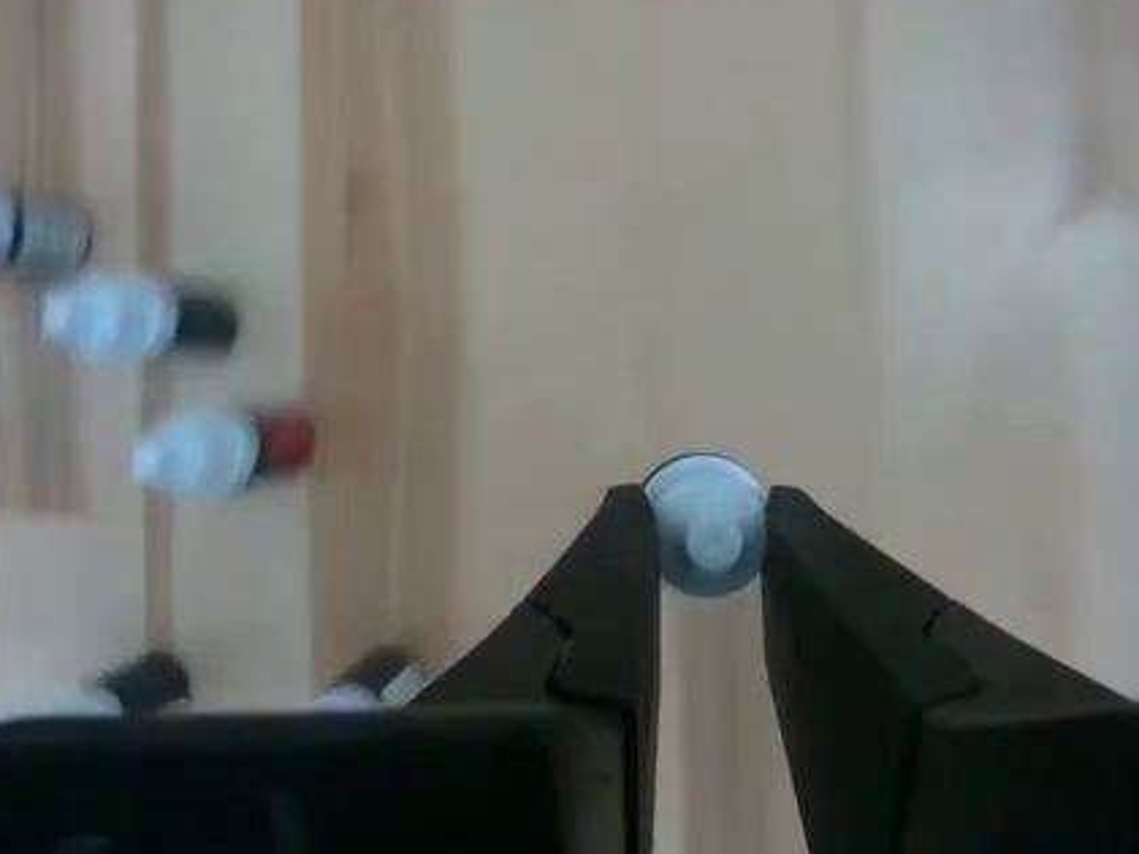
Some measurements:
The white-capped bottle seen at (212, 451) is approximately 1.8 cm in width.
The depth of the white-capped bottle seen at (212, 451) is 17.7 cm.
